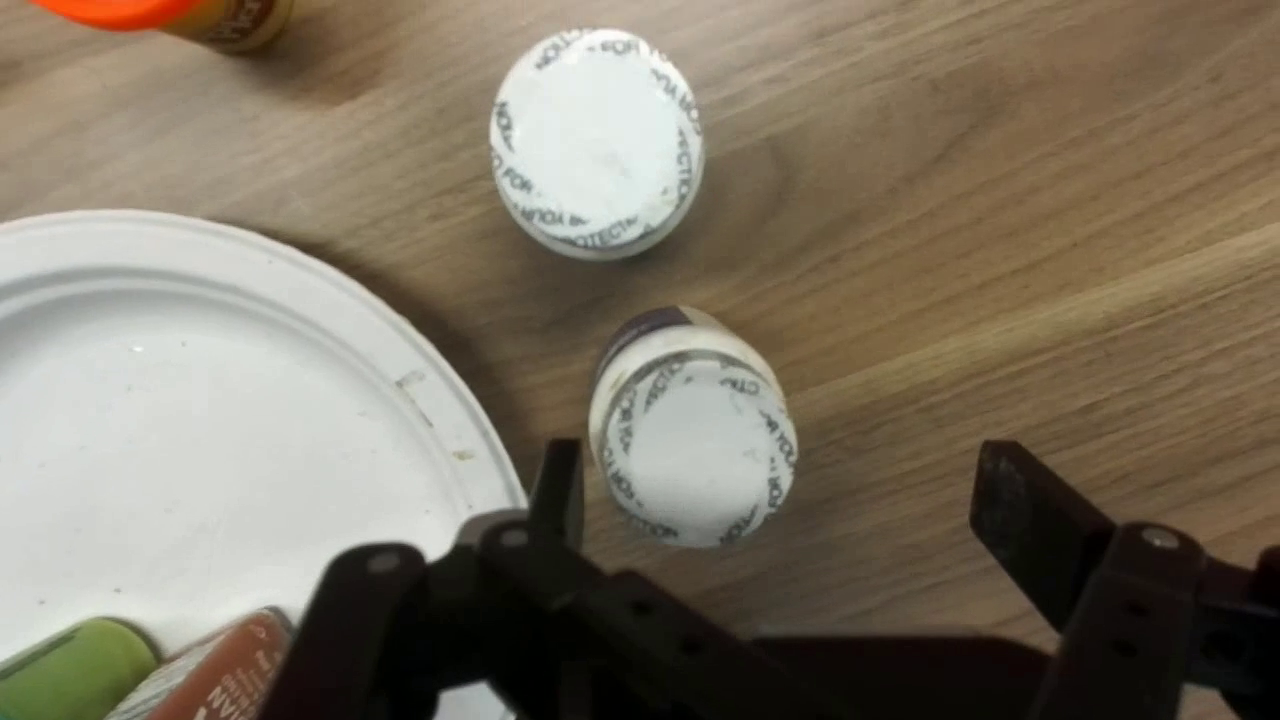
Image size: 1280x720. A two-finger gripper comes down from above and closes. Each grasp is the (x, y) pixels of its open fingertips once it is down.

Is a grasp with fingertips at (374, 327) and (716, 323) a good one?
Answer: No

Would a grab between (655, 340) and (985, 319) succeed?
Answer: No

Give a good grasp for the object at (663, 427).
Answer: [[557, 413], [809, 412]]

